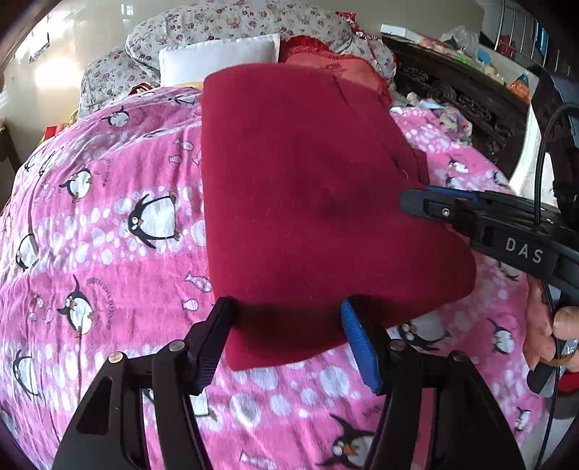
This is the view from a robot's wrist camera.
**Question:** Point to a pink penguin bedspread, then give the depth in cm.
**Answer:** <109, 217>, 15.5 centimeters

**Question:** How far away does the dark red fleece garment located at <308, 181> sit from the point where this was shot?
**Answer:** Close to 12.8 centimeters.

